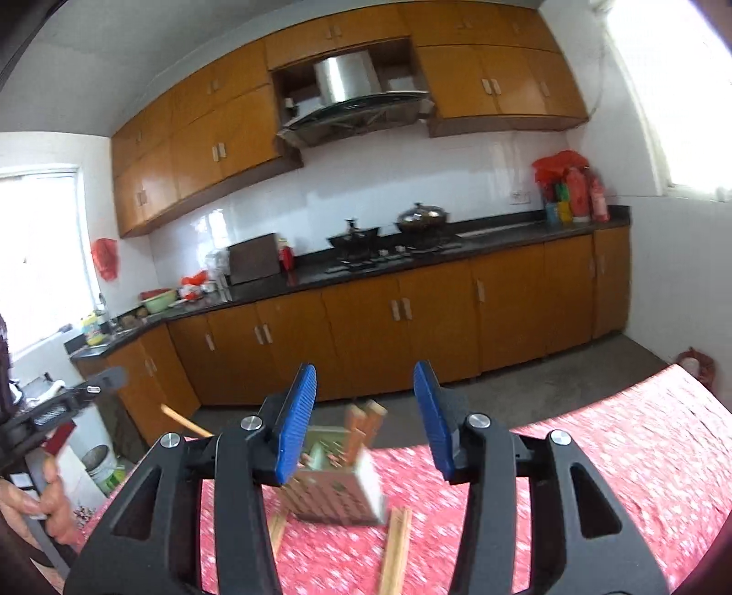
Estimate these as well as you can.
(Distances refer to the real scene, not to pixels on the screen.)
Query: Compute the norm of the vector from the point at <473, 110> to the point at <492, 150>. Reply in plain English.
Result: In the real scene, the point at <473, 110> and the point at <492, 150> are separated by 18.1 in, point to point.
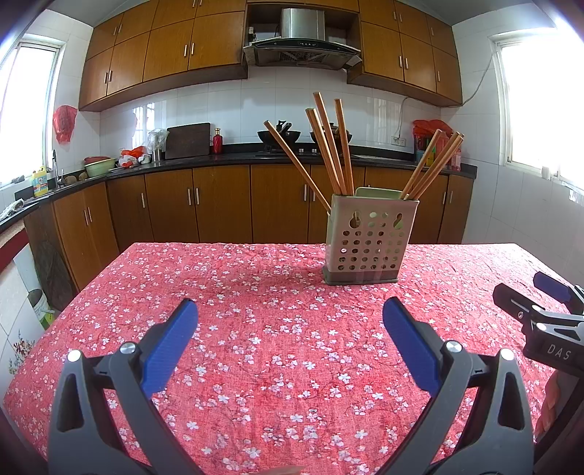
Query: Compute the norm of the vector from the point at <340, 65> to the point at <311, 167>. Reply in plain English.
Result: In the real scene, the point at <340, 65> and the point at <311, 167> are separated by 42.0 in, point to point.
